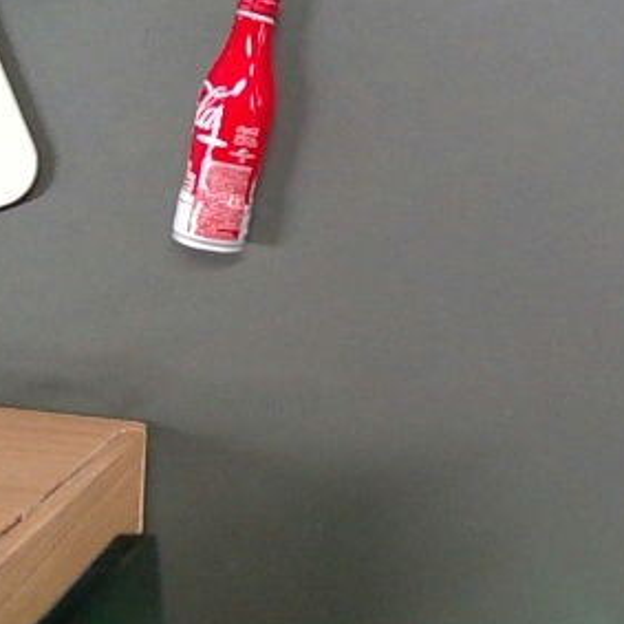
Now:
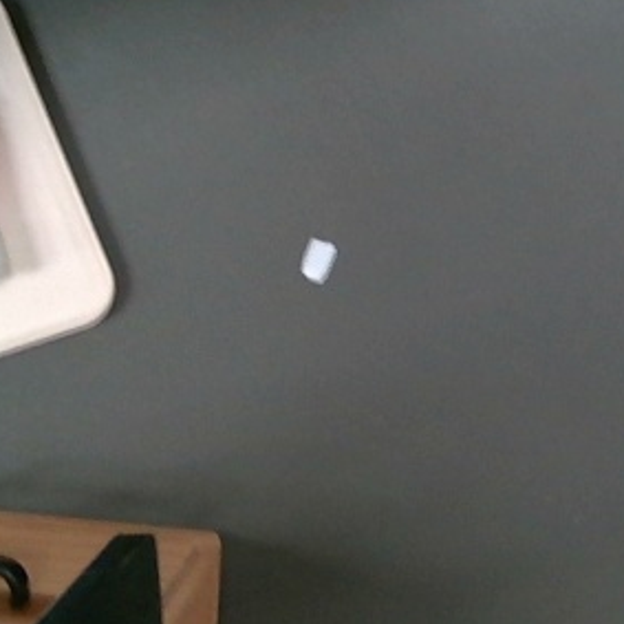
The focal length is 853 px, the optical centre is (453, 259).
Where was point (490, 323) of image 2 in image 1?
[417, 202]
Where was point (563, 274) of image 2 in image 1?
[491, 152]
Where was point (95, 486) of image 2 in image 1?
[21, 371]
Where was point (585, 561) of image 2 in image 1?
[517, 450]
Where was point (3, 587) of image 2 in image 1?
out of view
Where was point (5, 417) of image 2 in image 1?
out of view
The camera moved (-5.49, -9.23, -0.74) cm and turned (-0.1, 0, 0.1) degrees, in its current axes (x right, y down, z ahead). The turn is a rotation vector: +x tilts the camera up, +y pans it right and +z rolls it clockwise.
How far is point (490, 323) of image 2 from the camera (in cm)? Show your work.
Same point in image 1: (417, 202)
Lens distortion: small
Without the rotation = (417, 202) rotated by (0.1, 0, -0.1) degrees = (417, 201)
Shift in y = 201 - 323 = -122 px
Pixels from centre = 201 - 259 = -58 px
Depth = (focal length * move down - pixels from centre * move ahead) / shift = (853 * (-9.23) - (-58) * (-0.74)) / (-122) = (-7873.19 - 42.92) / (-122) = -7916.11 / (-122) = 64.9 cm
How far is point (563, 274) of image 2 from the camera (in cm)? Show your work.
Same point in image 1: (491, 152)
Lens distortion: small
Without the rotation = (491, 152) rotated by (0.1, 0, -0.1) degrees = (491, 150)
Shift in y = 150 - 274 = -124 px
Pixels from centre = 150 - 259 = -109 px
Depth = (focal length * move down - pixels from centre * move ahead) / shift = (853 * (-9.23) - (-109) * (-0.74)) / (-124) = (-7873.19 - 80.66) / (-124) = -7953.85 / (-124) = 64.1 cm
